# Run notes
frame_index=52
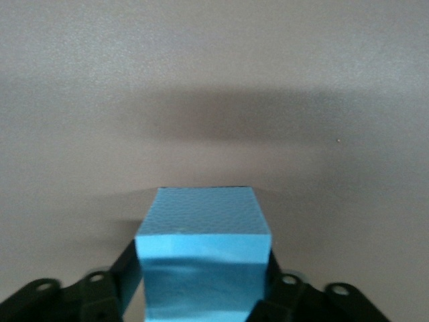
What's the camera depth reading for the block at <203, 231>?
About 11.5 centimeters.
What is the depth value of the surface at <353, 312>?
About 9.1 centimeters.
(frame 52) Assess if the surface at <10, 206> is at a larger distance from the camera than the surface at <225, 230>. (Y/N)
Y.
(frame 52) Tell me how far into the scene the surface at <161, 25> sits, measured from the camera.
About 14.5 centimeters.
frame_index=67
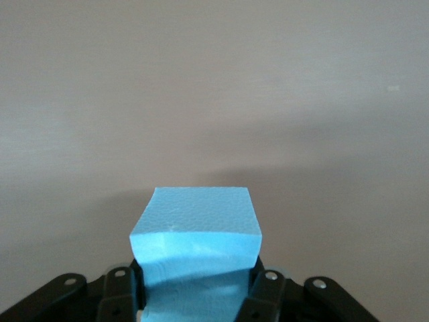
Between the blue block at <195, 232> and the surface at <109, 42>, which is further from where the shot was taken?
The surface at <109, 42>.
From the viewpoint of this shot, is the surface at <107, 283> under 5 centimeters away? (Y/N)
N.
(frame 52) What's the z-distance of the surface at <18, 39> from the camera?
About 14.2 centimeters.
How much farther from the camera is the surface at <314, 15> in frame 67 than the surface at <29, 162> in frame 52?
10.5 centimeters.
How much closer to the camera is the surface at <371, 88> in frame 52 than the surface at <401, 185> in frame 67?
13.2 centimeters.
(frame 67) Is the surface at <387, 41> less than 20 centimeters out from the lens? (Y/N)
N.
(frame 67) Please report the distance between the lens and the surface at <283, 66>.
About 26.5 centimeters.
